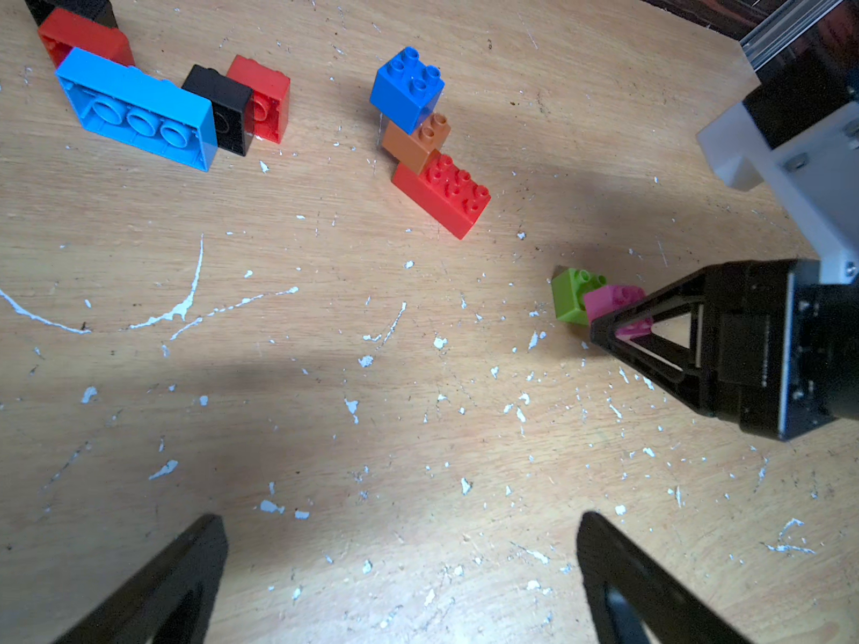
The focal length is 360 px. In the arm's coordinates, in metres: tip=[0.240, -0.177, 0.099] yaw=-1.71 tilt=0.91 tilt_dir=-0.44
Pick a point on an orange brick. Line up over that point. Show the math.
Orange brick: pixel (414, 151)
Where the gripper would land: (325, 508)
Gap right in the picture ≈ 0.036 m
Gap up in the picture ≈ 0.193 m
Picture right, in the arm's axes = (cos(yaw), sin(yaw)) = (cos(-1.71), sin(-1.71)) = (-0.139, -0.990)
Picture up, in the arm's axes = (-sin(yaw), cos(yaw)) = (0.990, -0.139)
Move = gap right * picture right + gap up * picture up = 0.036 * (-0.139, -0.990) + 0.193 * (0.990, -0.139) = (0.186, -0.062) m
New position = tip + move = (0.240, -0.177) + (0.186, -0.062) = (0.426, -0.239) m
Length of the move = sqrt(0.186^2 + (-0.062)^2) = 0.196 m
Lined up before the move (within 0.02 m)? 0.196 >= 0.02, so no
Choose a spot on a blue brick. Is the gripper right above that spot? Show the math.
Blue brick: pixel (128, 105)
Where the gripper would land: (325, 508)
Gap right in the picture ≈ -0.121 m
Gap up in the picture ≈ 0.183 m
Picture right, in the arm's axes = (cos(yaw), sin(yaw)) = (cos(-1.71), sin(-1.71)) = (-0.139, -0.990)
Picture up, in the arm's axes = (-sin(yaw), cos(yaw)) = (0.990, -0.139)
Move = gap right * picture right + gap up * picture up = -0.121 * (-0.139, -0.990) + 0.183 * (0.990, -0.139) = (0.198, 0.094) m
New position = tip + move = (0.240, -0.177) + (0.198, 0.094) = (0.438, -0.083) m
Length of the move = sqrt(0.198^2 + 0.094^2) = 0.219 m
Lined up (within 0.02 m)? 0.219 >= 0.02, so no
